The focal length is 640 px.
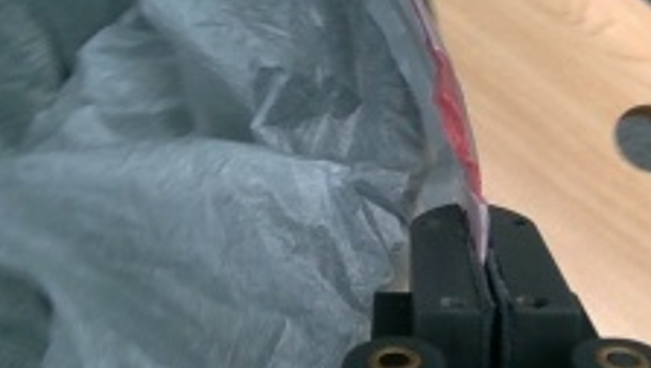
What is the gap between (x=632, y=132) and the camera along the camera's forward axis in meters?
0.40

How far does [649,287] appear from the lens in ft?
1.18

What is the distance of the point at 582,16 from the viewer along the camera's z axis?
17.18 inches

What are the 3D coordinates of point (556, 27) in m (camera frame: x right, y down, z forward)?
(0.162, -0.110, 0.435)

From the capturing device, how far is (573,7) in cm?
44.0

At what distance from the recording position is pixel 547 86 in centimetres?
41.9

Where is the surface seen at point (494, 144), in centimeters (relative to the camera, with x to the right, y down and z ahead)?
(11.1, -2.6, 40.7)

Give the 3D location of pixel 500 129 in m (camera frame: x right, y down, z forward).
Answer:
(0.116, -0.036, 0.410)

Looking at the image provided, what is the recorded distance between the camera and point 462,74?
427 millimetres

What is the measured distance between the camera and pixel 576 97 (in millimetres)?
413

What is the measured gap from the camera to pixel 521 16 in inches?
17.40

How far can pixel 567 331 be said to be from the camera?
2.93 inches
